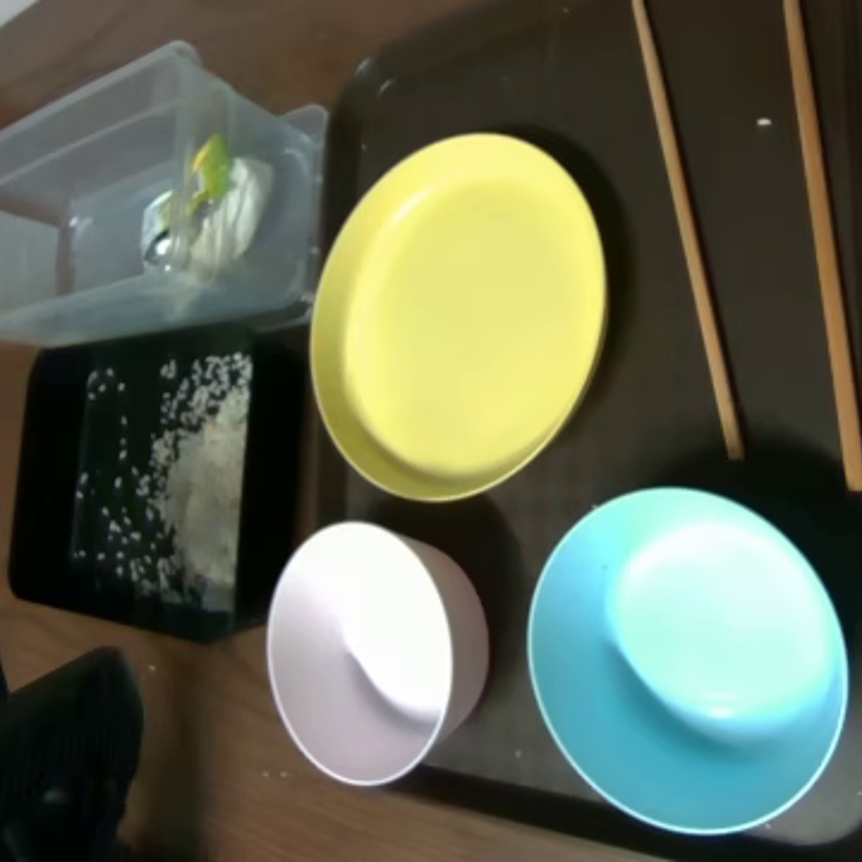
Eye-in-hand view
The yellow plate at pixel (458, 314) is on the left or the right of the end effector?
Left.
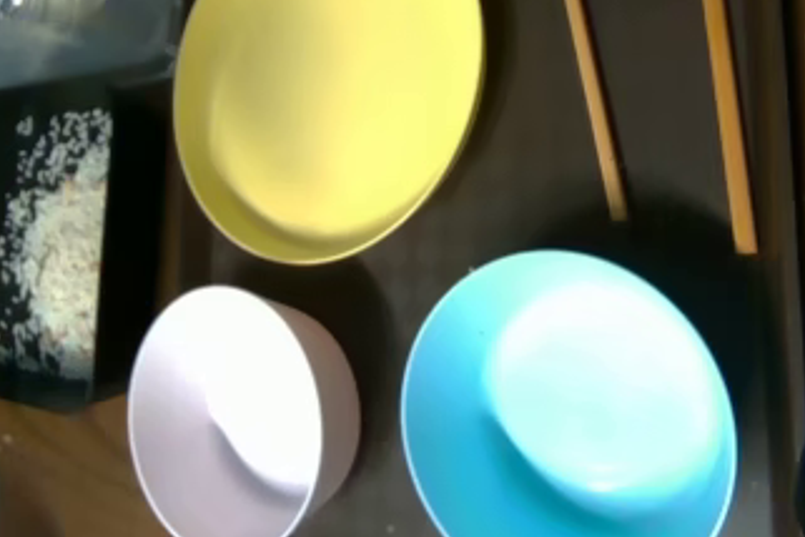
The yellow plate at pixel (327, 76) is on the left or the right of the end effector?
Left.
